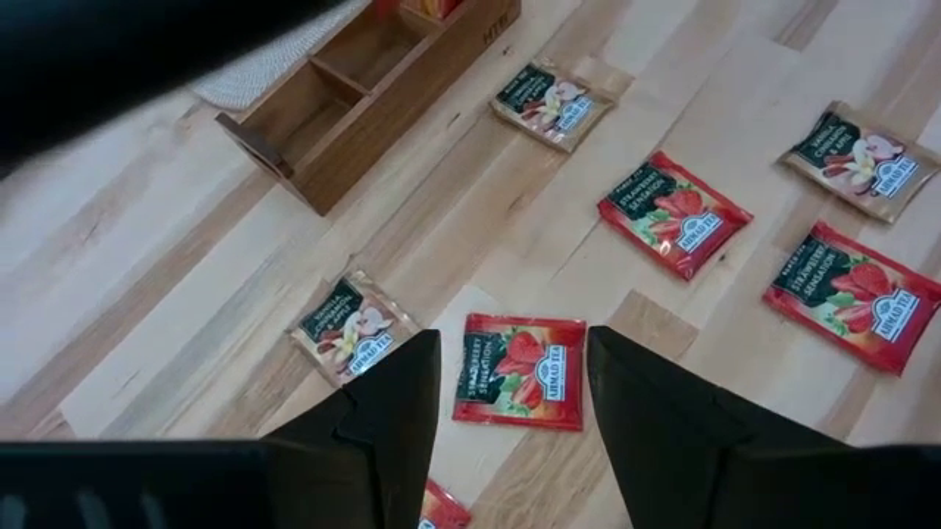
In terms of the image's left and right, which way does the red tea sachet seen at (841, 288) go to reach the wooden tray seen at (328, 147)?
a) right
b) left
b
If you start at the wooden tray seen at (328, 147) and move toward the red tea sachet in the picture, do you go down or up?
a) down
b) up
a
